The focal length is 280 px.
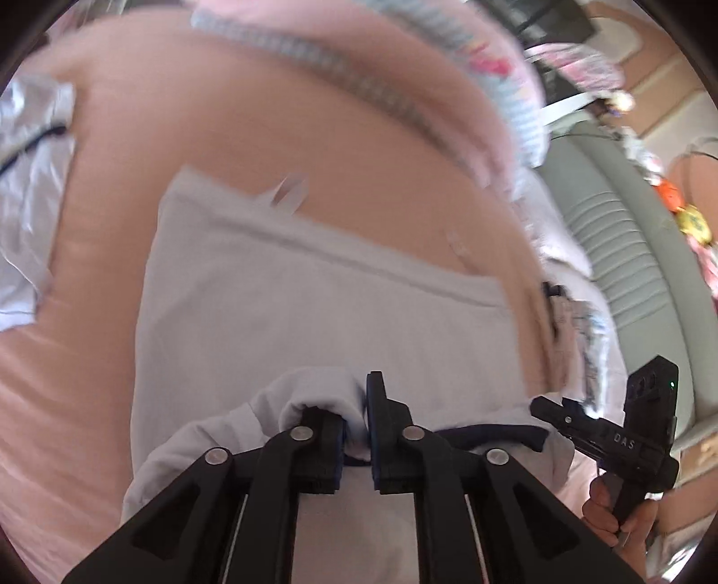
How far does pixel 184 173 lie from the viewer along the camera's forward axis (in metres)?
0.175

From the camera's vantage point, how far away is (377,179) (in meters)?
0.316

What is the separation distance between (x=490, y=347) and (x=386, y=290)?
0.157 meters

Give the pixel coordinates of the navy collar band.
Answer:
(494, 434)

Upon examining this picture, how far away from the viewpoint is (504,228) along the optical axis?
519 mm

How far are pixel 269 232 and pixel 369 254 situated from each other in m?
0.093

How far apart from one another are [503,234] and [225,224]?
52.3 cm

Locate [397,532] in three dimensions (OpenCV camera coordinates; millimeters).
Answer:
(31, 162, 147)

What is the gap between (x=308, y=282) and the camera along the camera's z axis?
197 mm

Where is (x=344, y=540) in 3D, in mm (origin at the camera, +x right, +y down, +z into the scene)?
(-7, 149, 130)

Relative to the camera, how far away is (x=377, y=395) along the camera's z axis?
100mm

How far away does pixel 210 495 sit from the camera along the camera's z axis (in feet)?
0.159

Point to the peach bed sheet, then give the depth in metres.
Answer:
(269, 116), 0.264 metres

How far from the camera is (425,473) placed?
61 mm

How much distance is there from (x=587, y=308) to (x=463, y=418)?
33.1cm

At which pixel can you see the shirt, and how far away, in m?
(314,296), 0.194 m

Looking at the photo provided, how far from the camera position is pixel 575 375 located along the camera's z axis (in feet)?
0.985

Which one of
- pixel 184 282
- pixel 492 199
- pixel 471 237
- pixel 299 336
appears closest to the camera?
pixel 184 282

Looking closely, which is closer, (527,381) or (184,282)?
(184,282)

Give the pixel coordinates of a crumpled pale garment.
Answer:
(27, 192)

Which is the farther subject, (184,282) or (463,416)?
(463,416)
